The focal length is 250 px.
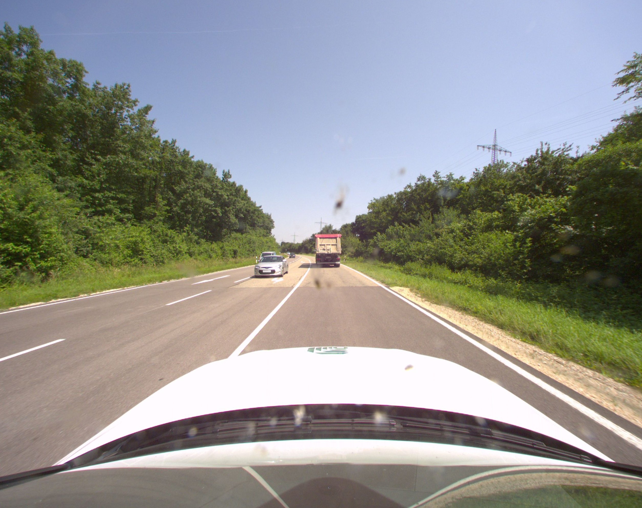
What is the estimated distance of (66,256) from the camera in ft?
42.8

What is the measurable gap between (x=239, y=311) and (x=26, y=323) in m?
4.70

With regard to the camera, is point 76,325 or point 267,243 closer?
point 76,325

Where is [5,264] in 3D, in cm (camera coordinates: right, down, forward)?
(-1351, 45, 1085)

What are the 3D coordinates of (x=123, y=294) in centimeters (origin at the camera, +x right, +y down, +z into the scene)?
(-766, 157, 976)

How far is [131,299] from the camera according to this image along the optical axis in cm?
877

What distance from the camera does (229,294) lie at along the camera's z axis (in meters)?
9.57

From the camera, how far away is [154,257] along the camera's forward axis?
69.9 feet

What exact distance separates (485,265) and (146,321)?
14240mm

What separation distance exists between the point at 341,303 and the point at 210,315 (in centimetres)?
363

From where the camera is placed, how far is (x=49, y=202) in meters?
11.8

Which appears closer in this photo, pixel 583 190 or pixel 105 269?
pixel 583 190

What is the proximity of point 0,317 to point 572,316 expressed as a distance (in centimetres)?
1354

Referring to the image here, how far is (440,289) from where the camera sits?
8.25 metres

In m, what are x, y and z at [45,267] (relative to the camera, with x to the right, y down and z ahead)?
(-12.51, 0.60, 11.46)

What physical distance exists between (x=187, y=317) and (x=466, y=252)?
54.7 feet

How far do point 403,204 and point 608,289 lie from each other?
34717 millimetres

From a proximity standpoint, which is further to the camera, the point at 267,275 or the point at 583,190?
the point at 267,275

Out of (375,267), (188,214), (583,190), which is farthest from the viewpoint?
(188,214)

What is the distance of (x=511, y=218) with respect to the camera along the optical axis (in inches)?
625

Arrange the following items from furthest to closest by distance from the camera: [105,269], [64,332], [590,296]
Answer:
[105,269]
[590,296]
[64,332]

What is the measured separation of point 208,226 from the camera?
166 ft

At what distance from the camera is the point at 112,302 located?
830cm
